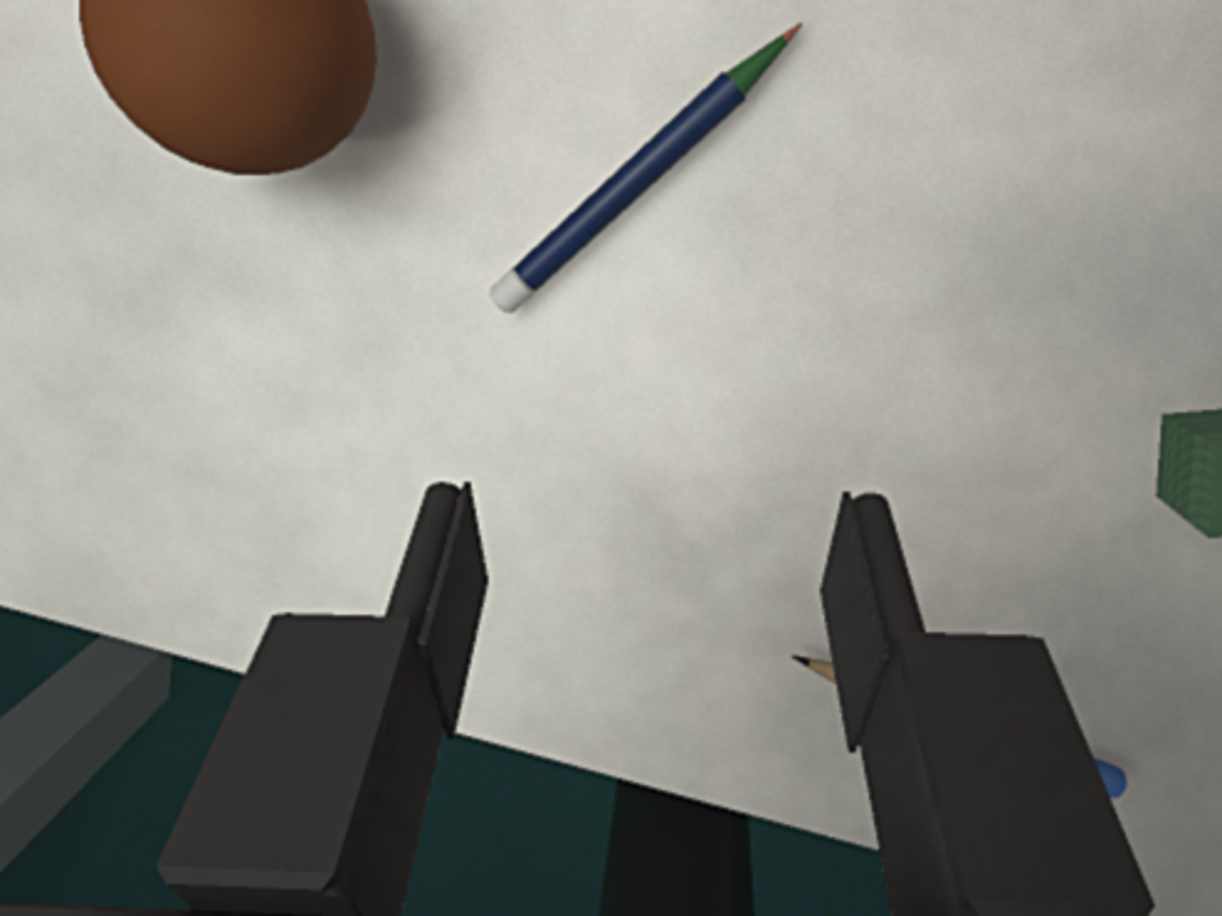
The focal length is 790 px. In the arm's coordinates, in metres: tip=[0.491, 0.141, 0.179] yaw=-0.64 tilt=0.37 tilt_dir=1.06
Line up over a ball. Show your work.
Ball: at (228, 30)
Going straight down, the gripper lands at: (679, 349)
Error right in the image: about -0.084 m
Error up in the image: about 0.072 m
Image right, in the arm's axes = (cos(yaw), sin(yaw)) = (cos(-0.64), sin(-0.64)) = (0.802, -0.597)
Image up, in the arm's axes = (-sin(yaw), cos(yaw)) = (0.597, 0.802)
Move = error right * image right + error up * image up = -0.084 * (0.802, -0.597) + 0.072 * (0.597, 0.802) = (-0.024, 0.108) m
New position = tip + move = (0.491, 0.141) + (-0.024, 0.108) = (0.467, 0.249) m
Length of the move = sqrt((-0.024)^2 + 0.108^2) = 0.111 m
Lined up before the move (within 0.02 m)? 0.111 >= 0.02, so no
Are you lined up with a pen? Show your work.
Pen: at (635, 176)
Going straight down, the gripper lands at: (679, 349)
Error right in the image: about -0.011 m
Error up in the image: about 0.045 m
Image right, in the arm's axes = (cos(yaw), sin(yaw)) = (cos(-0.64), sin(-0.64)) = (0.802, -0.597)
Image up, in the arm's axes = (-sin(yaw), cos(yaw)) = (0.597, 0.802)
Move = error right * image right + error up * image up = -0.011 * (0.802, -0.597) + 0.045 * (0.597, 0.802) = (0.018, 0.043) m
New position = tip + move = (0.491, 0.141) + (0.018, 0.043) = (0.509, 0.184) m
Length of the move = sqrt(0.018^2 + 0.043^2) = 0.047 m
Lined up (within 0.02 m)? 0.047 >= 0.02, so no
